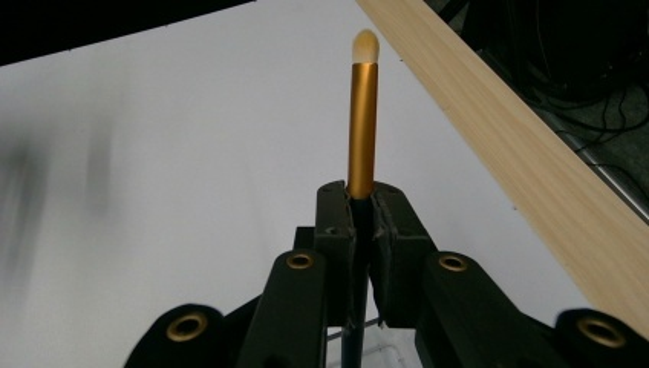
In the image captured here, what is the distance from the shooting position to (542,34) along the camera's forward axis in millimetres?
1102

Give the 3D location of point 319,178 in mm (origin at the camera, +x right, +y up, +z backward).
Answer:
(-4, 5, -297)

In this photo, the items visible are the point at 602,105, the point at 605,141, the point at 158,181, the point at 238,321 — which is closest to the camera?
the point at 238,321

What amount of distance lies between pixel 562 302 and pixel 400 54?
1.008 feet

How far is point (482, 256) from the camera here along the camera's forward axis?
0.817ft

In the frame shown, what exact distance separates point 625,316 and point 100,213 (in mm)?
428

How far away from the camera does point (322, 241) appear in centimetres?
7.4

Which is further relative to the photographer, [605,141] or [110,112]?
[605,141]

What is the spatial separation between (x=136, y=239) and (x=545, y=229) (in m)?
0.34

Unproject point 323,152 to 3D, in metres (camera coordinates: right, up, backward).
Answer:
(0.000, 0.029, -0.311)

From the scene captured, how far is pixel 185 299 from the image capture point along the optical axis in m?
0.25

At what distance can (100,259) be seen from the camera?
10.72 inches

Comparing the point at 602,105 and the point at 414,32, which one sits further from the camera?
the point at 602,105

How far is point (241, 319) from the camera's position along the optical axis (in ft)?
0.21

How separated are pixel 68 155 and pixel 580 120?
4.864 feet

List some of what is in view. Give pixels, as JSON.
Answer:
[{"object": "held brush", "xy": [362, 128]}]

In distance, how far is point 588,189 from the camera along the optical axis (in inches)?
11.66

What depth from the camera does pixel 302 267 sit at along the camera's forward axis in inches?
2.65
